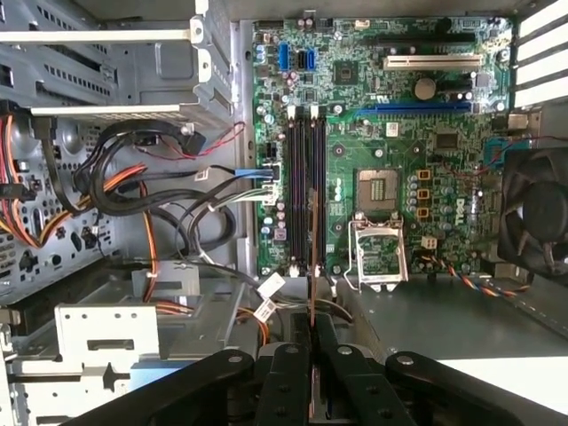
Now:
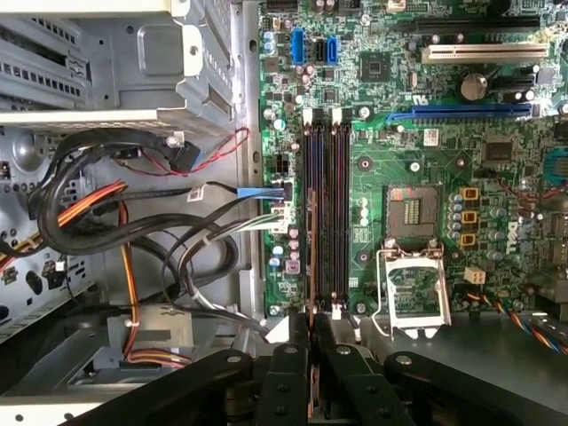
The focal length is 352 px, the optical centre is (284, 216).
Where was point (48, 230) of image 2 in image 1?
[96, 193]
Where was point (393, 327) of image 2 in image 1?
[361, 283]
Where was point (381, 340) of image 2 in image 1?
[351, 294]
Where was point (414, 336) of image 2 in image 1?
[378, 290]
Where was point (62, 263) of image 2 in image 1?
[97, 227]
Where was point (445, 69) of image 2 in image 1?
[402, 75]
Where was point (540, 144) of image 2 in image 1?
[480, 135]
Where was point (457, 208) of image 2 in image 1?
[413, 186]
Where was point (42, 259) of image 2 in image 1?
[81, 224]
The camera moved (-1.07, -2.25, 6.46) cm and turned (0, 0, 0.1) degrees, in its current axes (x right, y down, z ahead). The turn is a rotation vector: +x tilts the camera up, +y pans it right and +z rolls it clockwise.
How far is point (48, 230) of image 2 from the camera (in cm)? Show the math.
In image 1: (96, 193)
Lens distortion: small
With the camera's turn undone = (96, 193) rotated by (0, 0, -0.1) degrees = (96, 193)
Disparity in x = 96 − 48 = 48 px
Pixels from centre = 96 − 284 = -188 px
Depth = (focal length × move right − pixels from centre × move ahead) ÷ disparity = (352 × (-1.07) − (-188) × 6.46) ÷ 48 = (-376.64 − (-1214.48)) ÷ 48 = 837.84 ÷ 48 = 17.5 cm
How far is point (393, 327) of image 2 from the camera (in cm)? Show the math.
In image 1: (361, 283)
Lens distortion: small
With the camera's turn undone = (361, 283) rotated by (0, 0, -0.1) degrees = (361, 283)
Disparity in y = 283 − 327 = -44 px
Pixels from centre = 283 − 216 = 67 px
Depth = (focal length × move down − pixels from centre × move ahead) ÷ disparity = (352 × (-2.25) − 67 × 6.46) ÷ (-44) = (-792 − 432.82) ÷ (-44) = -1224.82 ÷ (-44) = 27.8 cm
